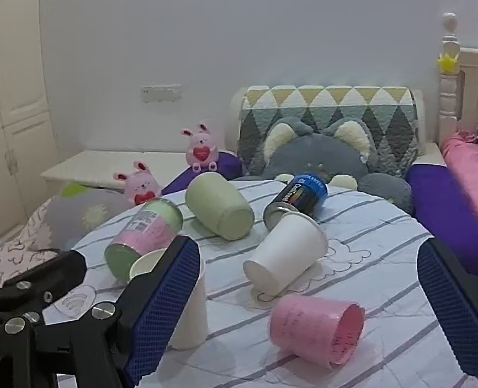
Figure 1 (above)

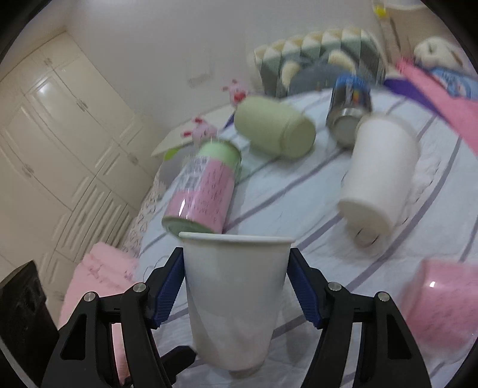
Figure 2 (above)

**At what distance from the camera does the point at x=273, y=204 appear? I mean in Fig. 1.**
The point at x=273, y=204 sits about 46.2 cm away.

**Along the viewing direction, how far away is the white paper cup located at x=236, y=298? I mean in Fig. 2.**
Maybe 8.2 cm.

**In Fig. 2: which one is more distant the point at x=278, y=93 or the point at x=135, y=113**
Probably the point at x=135, y=113.

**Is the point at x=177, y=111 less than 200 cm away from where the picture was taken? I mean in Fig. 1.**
yes

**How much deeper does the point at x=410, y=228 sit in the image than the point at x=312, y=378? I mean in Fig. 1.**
Close to 18.4 cm.

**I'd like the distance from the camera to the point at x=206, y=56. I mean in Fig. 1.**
It's roughly 137.4 cm from the lens.

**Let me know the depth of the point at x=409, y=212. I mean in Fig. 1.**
Somewhere near 82.7 cm.

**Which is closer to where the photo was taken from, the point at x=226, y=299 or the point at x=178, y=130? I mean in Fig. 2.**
The point at x=226, y=299 is closest.

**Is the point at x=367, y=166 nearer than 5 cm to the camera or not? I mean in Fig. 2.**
no

